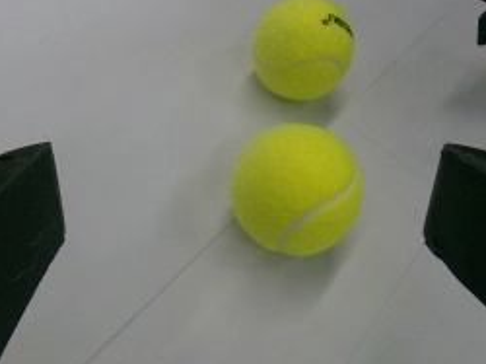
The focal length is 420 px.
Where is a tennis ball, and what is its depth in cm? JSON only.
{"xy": [296, 178], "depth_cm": 18.8}
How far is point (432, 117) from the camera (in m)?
0.314
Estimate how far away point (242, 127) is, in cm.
28.1
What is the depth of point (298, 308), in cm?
22.0
